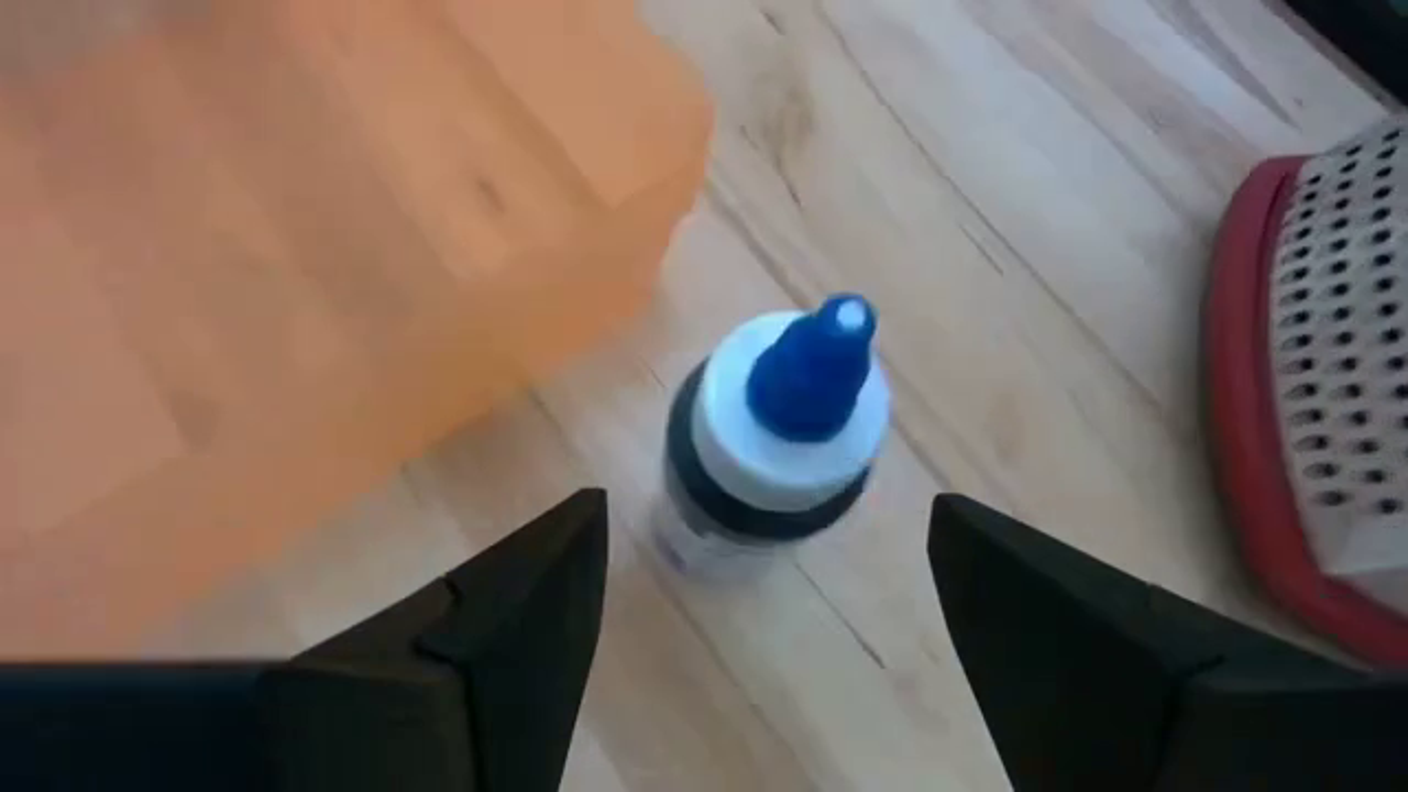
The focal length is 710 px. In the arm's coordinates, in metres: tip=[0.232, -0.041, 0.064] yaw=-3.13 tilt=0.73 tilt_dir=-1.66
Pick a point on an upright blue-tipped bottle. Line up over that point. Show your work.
Upright blue-tipped bottle: at (771, 430)
Going straight down, the gripper lands at: (772, 522)
Gap right in the image ≈ -0.003 m
Gap up in the image ≈ 0.010 m
Image right, in the arm's axes = (cos(yaw), sin(yaw)) = (cos(-3.13), sin(-3.13)) = (-1.000, -0.012)
Image up, in the arm's axes = (-sin(yaw), cos(yaw)) = (0.012, -1.000)
Move = gap right × image right + gap up × image up = -0.003 × (-1.000, -0.012) + 0.010 × (0.012, -1.000) = (0.003, -0.010) m
Goal = tip + move = (0.232, -0.041) + (0.003, -0.010) = (0.235, -0.051) m
Length of the move = √(0.003² + (-0.010)²) = 0.010 m
Lined up before the move (within 0.02 m)? 0.010 < 0.02, so yes
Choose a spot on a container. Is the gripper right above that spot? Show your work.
Container: at (287, 243)
Going straight down, the gripper lands at: (772, 522)
Gap right in the image ≈ -0.124 m
Gap up in the image ≈ 0.091 m
Image right, in the arm's axes = (cos(yaw), sin(yaw)) = (cos(-3.13), sin(-3.13)) = (-1.000, -0.012)
Image up, in the arm's axes = (-sin(yaw), cos(yaw)) = (0.012, -1.000)
Move = gap right × image right + gap up × image up = -0.124 × (-1.000, -0.012) + 0.091 × (0.012, -1.000) = (0.125, -0.090) m
Goal = tip + move = (0.232, -0.041) + (0.125, -0.090) = (0.357, -0.131) m
Length of the move = √(0.125² + (-0.090)²) = 0.154 m
Lined up (within 0.02 m)? 0.154 ≥ 0.02, so no
